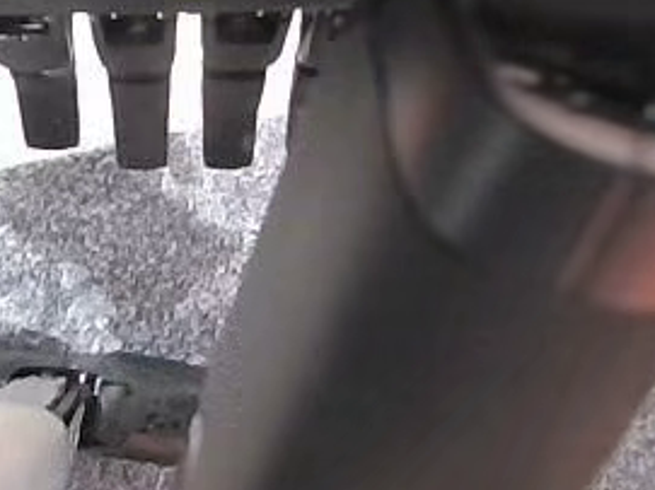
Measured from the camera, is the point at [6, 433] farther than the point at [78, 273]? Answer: no
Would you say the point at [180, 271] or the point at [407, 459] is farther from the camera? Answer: the point at [180, 271]
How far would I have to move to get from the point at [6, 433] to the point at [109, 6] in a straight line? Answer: 8.7 in
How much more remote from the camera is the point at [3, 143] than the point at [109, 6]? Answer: 14.9 in
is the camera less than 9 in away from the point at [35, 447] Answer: no
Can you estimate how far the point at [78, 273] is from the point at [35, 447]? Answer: 8.3 in
